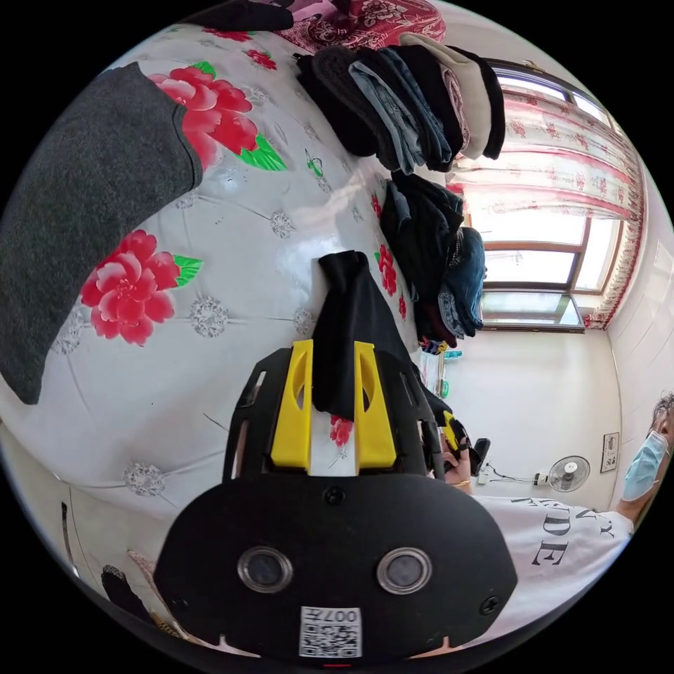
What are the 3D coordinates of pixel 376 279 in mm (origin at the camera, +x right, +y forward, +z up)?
(87, 454, 148)

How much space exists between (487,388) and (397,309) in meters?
2.099

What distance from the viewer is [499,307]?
2079 mm

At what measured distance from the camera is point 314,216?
257mm

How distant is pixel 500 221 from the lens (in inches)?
55.25

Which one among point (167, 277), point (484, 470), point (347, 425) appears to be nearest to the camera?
point (167, 277)

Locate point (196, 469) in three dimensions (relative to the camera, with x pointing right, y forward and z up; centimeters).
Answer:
(-12.2, 11.8, -10.8)

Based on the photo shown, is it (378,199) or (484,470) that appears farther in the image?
(484,470)

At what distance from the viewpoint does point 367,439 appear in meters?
0.068

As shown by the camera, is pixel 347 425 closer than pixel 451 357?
Yes

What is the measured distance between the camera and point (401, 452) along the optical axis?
0.207ft

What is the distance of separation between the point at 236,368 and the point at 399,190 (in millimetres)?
760

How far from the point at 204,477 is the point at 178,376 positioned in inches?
3.61

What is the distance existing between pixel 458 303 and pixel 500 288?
86.04 inches

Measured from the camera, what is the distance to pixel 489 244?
5.483 ft

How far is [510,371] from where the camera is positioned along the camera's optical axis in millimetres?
1777

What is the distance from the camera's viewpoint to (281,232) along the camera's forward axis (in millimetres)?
208

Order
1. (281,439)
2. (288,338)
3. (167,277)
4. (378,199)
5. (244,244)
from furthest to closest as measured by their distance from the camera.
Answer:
(378,199)
(288,338)
(244,244)
(167,277)
(281,439)

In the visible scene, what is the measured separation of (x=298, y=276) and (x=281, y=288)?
1.31 inches

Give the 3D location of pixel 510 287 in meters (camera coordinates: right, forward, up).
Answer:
(2.174, 1.907, 0.691)

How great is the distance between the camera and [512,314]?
6.401ft

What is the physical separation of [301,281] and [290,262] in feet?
0.096

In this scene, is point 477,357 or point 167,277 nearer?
point 167,277
